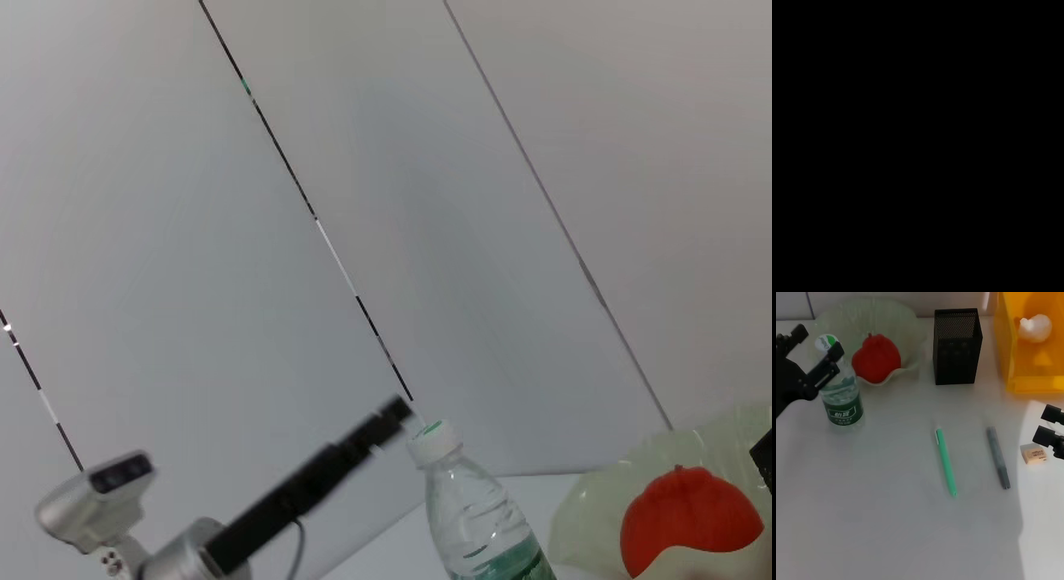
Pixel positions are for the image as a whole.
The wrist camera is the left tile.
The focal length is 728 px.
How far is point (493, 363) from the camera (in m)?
0.825
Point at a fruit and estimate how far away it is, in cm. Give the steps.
Position in the image: (690, 518)
Edge pixels: (622, 530), (745, 497)
Span in pixels = sqrt((745 - 622)^2 + (530 - 497)^2) = 127 px
Real span ≈ 7.9 cm
Distance = focal length * real span / span in pixels = 728 * 7.9 / 127 = 45.3 cm
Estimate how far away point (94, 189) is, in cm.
89.3
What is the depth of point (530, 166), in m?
0.666
